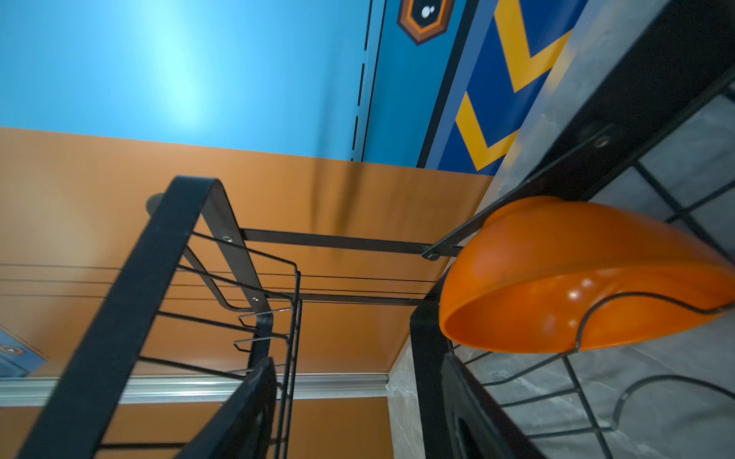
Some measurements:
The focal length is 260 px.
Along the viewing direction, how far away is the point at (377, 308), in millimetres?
approximately 496 millimetres
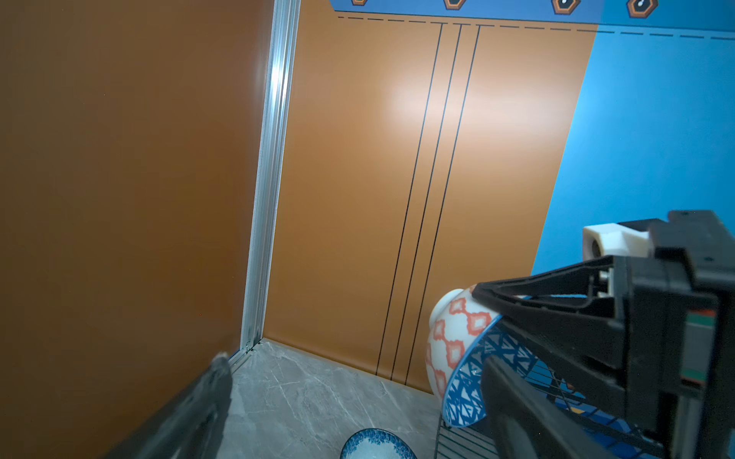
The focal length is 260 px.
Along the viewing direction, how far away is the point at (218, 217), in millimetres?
approximately 514 millimetres
